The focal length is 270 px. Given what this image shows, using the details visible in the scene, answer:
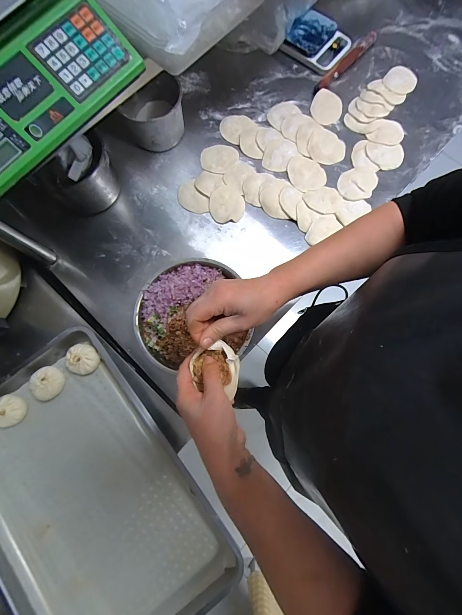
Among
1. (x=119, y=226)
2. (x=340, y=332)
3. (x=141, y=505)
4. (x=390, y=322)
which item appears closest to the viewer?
(x=390, y=322)

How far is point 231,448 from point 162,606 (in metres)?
0.490

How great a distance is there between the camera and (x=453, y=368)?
184mm

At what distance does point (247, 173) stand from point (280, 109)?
22.8cm

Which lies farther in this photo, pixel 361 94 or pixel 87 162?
pixel 361 94

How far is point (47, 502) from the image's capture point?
56.7 centimetres

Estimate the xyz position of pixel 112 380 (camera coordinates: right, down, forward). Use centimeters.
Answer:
(-26.1, 16.1, 60.4)

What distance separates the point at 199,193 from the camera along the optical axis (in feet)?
2.289

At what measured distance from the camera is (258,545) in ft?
0.896

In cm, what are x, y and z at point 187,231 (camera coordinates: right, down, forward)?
(-10.9, -19.1, 69.0)

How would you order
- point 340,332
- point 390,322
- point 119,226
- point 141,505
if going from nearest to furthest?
1. point 390,322
2. point 340,332
3. point 141,505
4. point 119,226

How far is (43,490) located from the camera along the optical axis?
573mm

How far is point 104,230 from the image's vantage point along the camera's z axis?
68.3 centimetres

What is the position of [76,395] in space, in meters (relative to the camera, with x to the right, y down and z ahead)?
(-0.344, 0.197, 0.608)

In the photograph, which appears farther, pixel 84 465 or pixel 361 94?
pixel 361 94

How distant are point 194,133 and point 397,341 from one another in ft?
2.531

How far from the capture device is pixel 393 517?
0.174 metres

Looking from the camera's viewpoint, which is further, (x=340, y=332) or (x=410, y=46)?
(x=410, y=46)

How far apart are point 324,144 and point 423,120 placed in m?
0.289

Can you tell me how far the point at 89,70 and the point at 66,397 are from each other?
24.19 inches

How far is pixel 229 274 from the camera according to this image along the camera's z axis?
1.907ft

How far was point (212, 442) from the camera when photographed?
0.304 m

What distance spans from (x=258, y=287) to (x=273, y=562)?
283 millimetres
